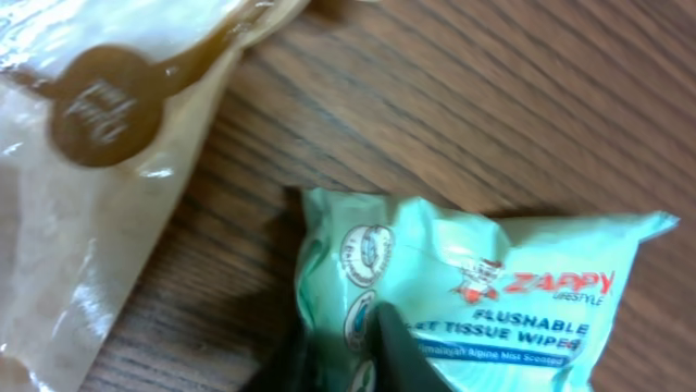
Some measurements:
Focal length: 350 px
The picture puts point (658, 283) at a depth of 154 millimeters.
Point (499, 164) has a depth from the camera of 122 millimeters.
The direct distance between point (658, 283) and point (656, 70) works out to 91 millimeters.
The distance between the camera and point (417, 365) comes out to 62 millimeters.
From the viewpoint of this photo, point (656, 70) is 139 millimeters away.
